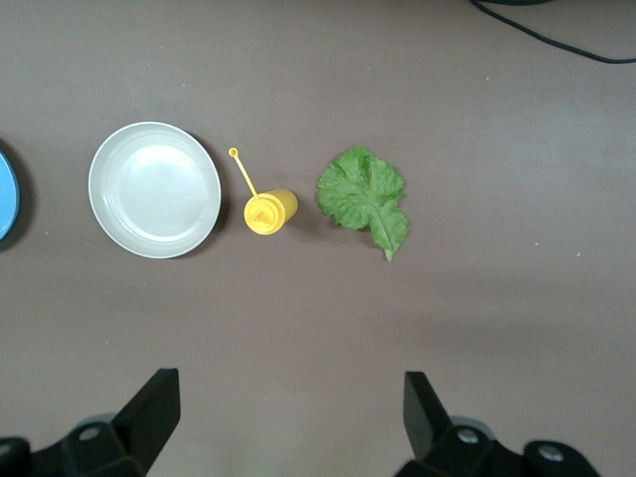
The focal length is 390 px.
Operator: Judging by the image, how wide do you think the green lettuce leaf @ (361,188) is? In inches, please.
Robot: 5.7
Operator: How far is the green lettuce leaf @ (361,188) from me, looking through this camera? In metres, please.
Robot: 0.556
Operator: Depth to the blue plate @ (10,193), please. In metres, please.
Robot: 0.577
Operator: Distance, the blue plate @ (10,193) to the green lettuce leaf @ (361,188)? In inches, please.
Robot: 20.8
